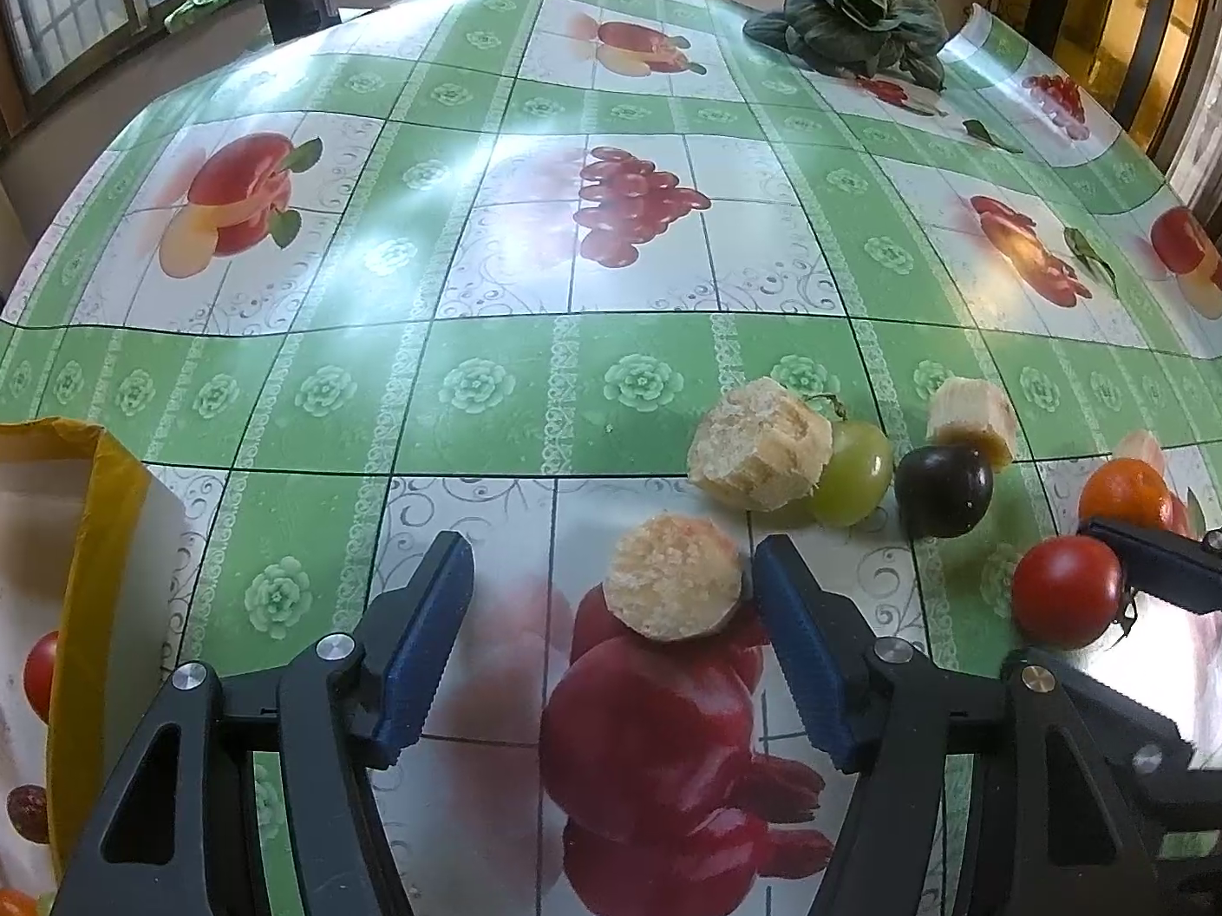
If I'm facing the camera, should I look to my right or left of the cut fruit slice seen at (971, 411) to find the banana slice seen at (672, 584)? Right
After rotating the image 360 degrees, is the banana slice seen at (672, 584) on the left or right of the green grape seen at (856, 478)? Left
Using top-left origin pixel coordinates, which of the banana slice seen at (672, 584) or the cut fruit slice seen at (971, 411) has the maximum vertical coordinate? The banana slice
